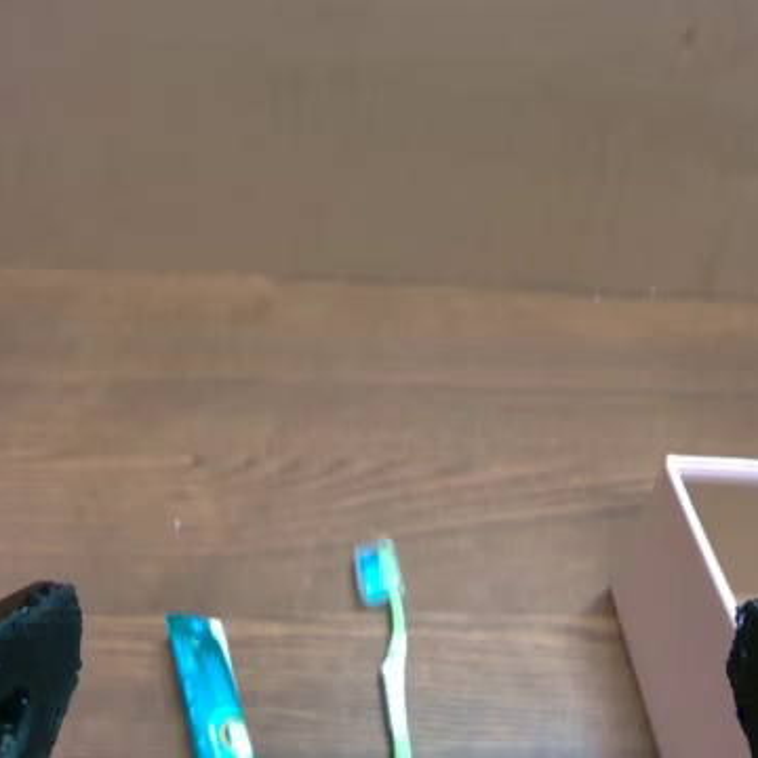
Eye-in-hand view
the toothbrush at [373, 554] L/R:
left
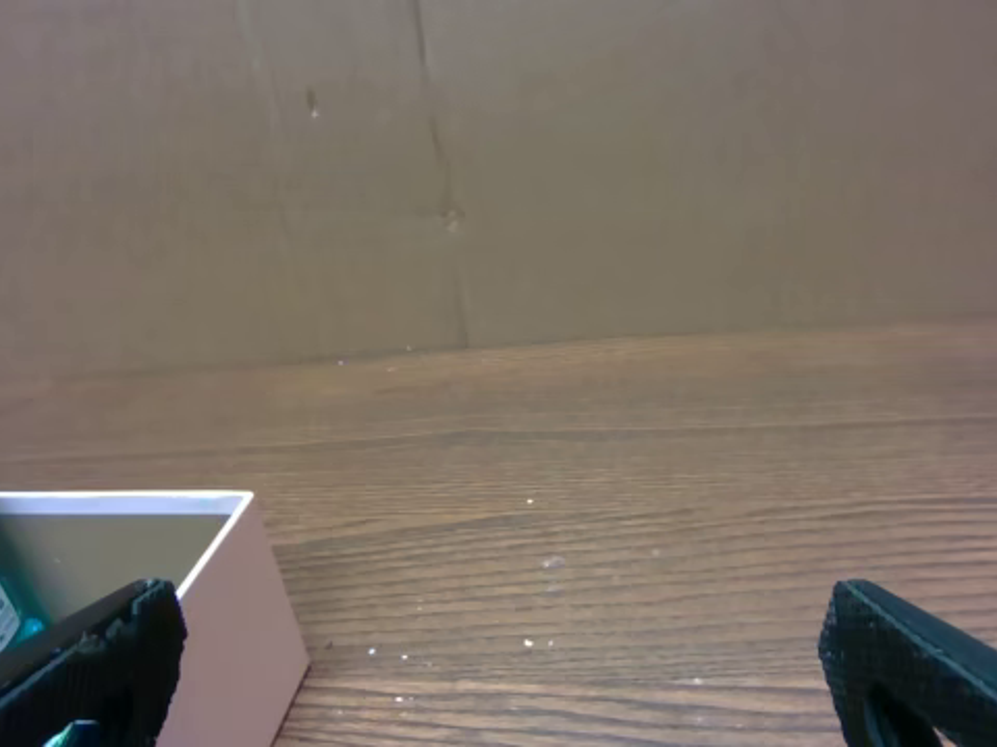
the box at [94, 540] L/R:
left
